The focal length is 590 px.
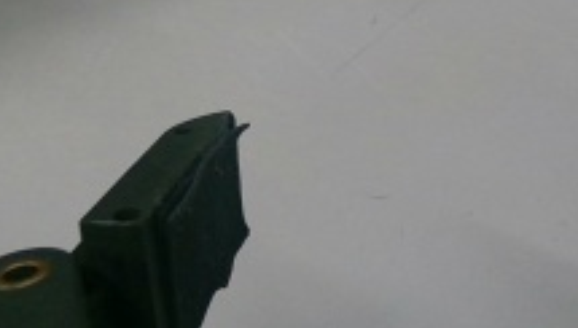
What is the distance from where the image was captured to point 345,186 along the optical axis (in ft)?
0.642

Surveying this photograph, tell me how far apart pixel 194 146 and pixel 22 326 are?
35 mm

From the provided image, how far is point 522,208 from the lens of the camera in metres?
0.174

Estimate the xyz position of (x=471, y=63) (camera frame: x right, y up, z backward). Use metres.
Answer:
(0.077, 0.042, -0.236)

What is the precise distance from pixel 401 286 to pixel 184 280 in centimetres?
9.5

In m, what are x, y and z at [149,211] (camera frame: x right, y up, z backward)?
(-0.017, -0.006, -0.074)

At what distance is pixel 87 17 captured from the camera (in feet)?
1.109

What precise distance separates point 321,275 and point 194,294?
3.55 inches

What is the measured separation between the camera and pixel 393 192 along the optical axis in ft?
0.623

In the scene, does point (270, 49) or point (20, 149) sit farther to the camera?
point (270, 49)

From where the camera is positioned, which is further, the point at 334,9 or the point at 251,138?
the point at 334,9

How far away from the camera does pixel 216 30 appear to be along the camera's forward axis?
0.981 ft

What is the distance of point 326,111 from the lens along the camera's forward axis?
230mm

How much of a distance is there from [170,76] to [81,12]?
10.7 cm

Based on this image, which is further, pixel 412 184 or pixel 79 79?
pixel 79 79

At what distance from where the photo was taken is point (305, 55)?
0.265 meters

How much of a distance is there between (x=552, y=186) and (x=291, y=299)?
0.089 m

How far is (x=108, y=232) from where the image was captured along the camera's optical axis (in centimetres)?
7.3

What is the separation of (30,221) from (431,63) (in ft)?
0.533

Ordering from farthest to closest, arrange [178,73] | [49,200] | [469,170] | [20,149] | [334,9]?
[334,9] → [178,73] → [20,149] → [49,200] → [469,170]

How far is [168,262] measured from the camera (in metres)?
0.077

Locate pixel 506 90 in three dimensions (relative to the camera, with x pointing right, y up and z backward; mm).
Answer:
(85, 29, -218)

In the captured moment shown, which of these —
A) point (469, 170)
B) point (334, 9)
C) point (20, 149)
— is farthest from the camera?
point (334, 9)
